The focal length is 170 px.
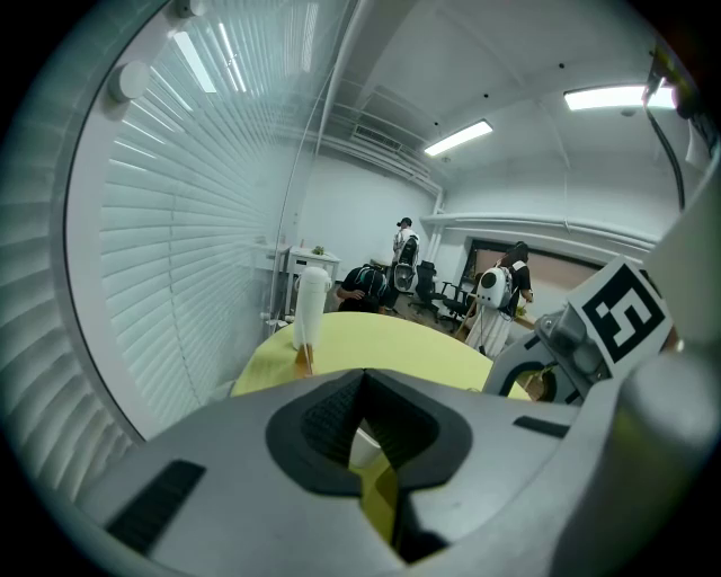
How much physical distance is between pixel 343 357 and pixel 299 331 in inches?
5.14

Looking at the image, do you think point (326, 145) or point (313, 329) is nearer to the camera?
point (313, 329)

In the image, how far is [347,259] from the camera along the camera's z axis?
3301mm

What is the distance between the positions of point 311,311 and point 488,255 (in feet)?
12.025

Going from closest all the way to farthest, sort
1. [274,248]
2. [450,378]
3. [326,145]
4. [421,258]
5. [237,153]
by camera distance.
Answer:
1. [237,153]
2. [450,378]
3. [274,248]
4. [326,145]
5. [421,258]

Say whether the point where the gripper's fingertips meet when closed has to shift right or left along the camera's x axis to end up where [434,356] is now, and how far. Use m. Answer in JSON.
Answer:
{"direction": "right", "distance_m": 0.229}

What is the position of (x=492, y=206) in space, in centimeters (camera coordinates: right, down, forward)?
(229.4, -141.2, 237.9)

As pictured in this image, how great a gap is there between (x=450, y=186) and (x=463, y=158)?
0.802 metres

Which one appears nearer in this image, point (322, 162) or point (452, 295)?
point (322, 162)

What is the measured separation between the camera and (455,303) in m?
2.709

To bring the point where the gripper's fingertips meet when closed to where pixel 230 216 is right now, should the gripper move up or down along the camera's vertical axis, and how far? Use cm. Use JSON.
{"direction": "up", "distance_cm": 23.2}

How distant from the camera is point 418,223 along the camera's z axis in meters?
3.585

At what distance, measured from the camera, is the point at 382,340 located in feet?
1.766

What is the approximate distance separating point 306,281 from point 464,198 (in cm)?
379.4

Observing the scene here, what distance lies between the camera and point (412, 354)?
1.637 feet

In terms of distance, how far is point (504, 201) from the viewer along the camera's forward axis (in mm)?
2188

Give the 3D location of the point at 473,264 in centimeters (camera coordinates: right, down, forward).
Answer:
(231.9, -47.9, 313.8)

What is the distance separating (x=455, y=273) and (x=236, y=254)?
366.0 cm

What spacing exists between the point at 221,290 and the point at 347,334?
38.9cm

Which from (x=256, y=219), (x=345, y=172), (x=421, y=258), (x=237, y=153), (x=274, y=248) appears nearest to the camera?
(x=237, y=153)

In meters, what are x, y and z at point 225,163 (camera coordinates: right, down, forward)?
(-0.277, -0.253, 0.246)

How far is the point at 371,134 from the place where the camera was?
2311 millimetres

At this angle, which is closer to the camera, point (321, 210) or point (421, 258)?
point (321, 210)

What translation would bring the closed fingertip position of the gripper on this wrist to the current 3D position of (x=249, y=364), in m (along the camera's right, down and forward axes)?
(-0.241, 0.108, 0.189)

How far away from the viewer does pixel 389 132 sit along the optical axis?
239.4cm

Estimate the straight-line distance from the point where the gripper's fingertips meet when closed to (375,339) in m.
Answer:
0.444

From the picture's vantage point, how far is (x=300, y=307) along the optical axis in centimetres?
36.3
